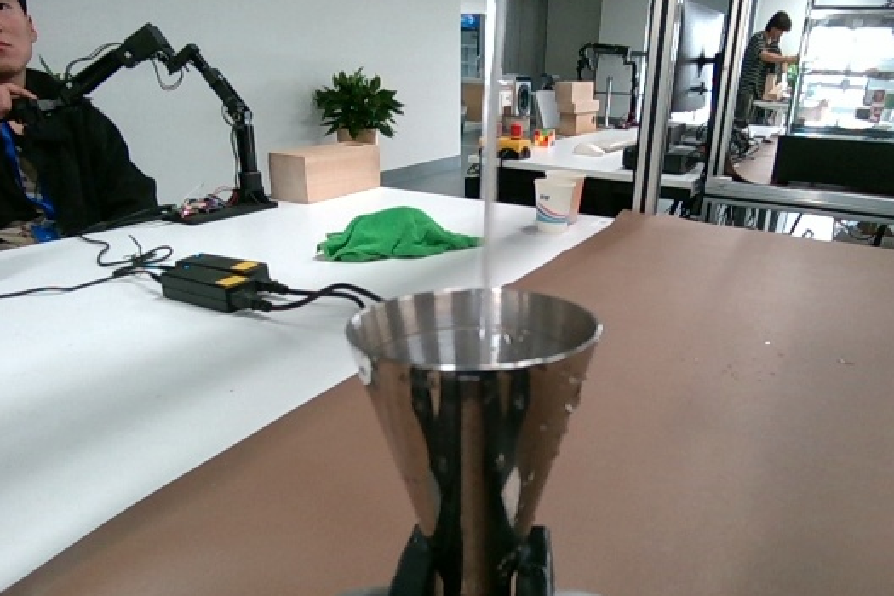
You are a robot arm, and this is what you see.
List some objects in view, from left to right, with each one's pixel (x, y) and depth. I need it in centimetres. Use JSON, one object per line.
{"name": "black power adapter", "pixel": [212, 288], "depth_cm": 74.1}
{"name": "black power adapter", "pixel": [256, 271], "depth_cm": 78.6}
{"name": "cardboard box", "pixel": [312, 174], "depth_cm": 128.5}
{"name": "green cloth", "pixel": [399, 230], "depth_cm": 98.2}
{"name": "paper cup", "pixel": [552, 198], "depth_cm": 114.6}

